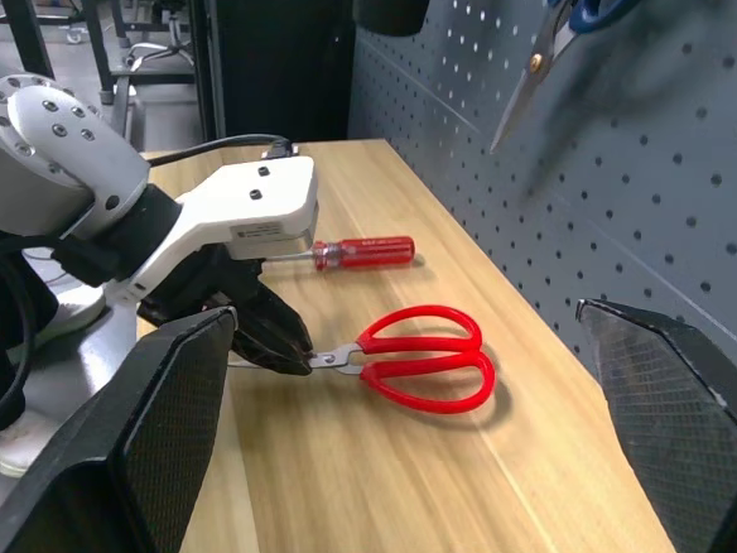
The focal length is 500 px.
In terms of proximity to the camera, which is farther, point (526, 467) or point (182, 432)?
point (526, 467)

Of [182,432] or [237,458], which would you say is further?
[237,458]

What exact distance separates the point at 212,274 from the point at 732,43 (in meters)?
0.264

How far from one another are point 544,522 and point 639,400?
21.1 cm

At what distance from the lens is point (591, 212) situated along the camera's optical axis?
0.320 meters

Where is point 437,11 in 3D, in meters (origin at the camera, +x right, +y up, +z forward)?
(0.065, 0.250, 0.466)

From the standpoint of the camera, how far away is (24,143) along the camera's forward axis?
19.5 cm

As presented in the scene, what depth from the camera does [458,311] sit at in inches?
13.93

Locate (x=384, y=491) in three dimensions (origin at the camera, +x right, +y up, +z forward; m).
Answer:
(0.009, -0.115, 0.261)

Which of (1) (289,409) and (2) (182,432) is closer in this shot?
(2) (182,432)

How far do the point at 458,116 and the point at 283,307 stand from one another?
10.67 inches

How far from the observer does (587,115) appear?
311mm

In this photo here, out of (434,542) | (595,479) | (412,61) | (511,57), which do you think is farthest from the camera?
(412,61)

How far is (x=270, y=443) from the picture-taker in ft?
0.909

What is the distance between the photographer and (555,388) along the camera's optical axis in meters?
0.330

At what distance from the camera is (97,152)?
0.720ft

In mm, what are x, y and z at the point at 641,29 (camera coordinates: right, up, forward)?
(147, 133, 266)

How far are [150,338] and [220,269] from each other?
166 mm

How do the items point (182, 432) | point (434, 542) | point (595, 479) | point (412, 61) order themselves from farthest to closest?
point (412, 61) > point (595, 479) > point (434, 542) > point (182, 432)

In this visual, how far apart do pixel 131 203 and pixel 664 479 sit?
0.226m

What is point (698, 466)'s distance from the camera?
6.8cm

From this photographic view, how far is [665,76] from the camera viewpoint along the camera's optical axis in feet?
0.843

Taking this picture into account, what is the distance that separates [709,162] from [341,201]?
32.6 centimetres
